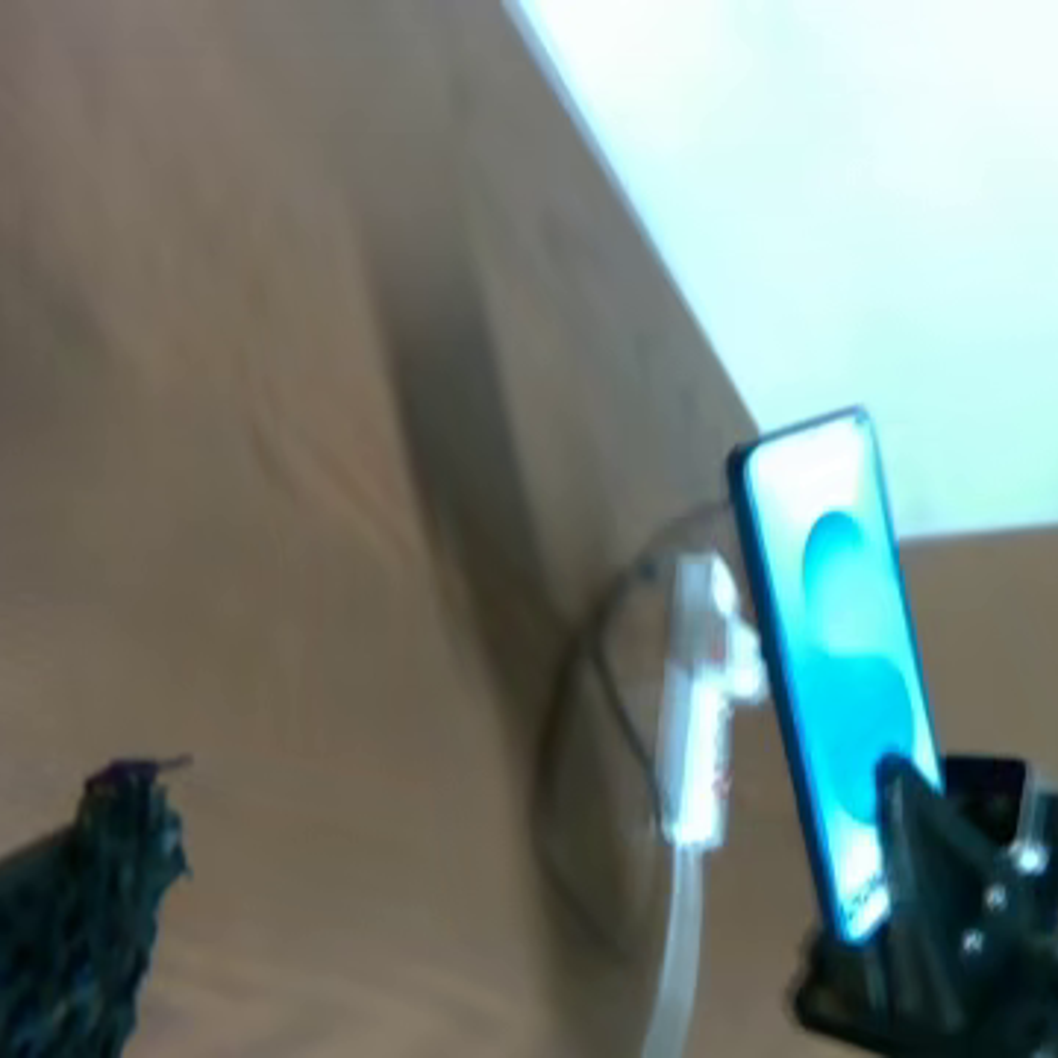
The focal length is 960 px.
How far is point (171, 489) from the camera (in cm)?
30.9
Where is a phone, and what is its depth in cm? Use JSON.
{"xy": [803, 474], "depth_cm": 28.8}
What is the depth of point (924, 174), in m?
0.628
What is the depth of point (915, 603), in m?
1.080
